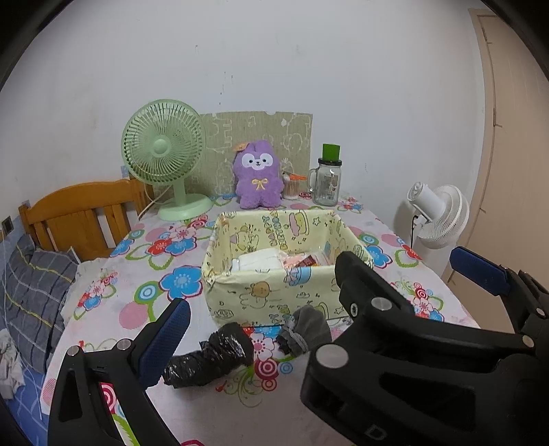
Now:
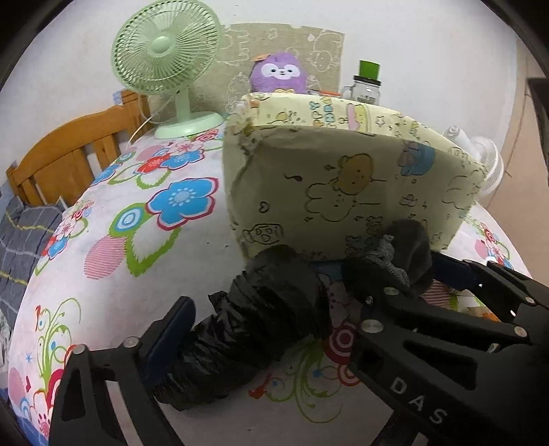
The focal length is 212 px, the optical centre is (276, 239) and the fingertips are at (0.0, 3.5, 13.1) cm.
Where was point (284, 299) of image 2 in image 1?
[232, 348]
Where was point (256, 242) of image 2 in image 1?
[221, 317]
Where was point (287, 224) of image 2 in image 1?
[234, 310]
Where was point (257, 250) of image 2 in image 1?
[222, 322]
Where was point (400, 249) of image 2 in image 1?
[299, 323]
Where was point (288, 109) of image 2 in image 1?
[247, 223]
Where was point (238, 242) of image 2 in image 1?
[212, 316]
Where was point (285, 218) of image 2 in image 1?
[232, 307]
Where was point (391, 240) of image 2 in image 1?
[292, 319]
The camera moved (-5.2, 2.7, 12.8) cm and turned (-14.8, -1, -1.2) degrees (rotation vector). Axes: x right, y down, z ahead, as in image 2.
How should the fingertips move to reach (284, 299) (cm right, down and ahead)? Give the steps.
In image 1: (232, 348)
Lens distortion: too large to triangulate
Estimated depth ≈ 9.5 cm
Right of the camera = (x − centre x) × depth / focal length = (284 − 276) × 9.5 / 212 = 0.4 cm
Down from the camera = (y − centre y) × depth / focal length = (299 − 239) × 9.5 / 212 = 2.7 cm
From the fingertips = (right, down, depth) − fingertips = (0.4, 2.7, 9.5) − (0.0, 3.5, 13.1) = (0.4, -0.8, -3.6) cm
Would the fingertips close on that exact spot? maybe
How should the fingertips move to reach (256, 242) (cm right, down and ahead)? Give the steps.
In image 1: (221, 317)
Lens distortion: too large to triangulate
Estimated depth ≈ 12.8 cm
Right of the camera = (x − centre x) × depth / focal length = (256 − 276) × 12.8 / 212 = -1.2 cm
Down from the camera = (y − centre y) × depth / focal length = (242 − 239) × 12.8 / 212 = 0.2 cm
From the fingertips = (right, down, depth) − fingertips = (-1.2, 0.2, 12.8) − (0.0, 3.5, 13.1) = (-1.2, -3.3, -0.3) cm
Would the fingertips close on that exact spot? no
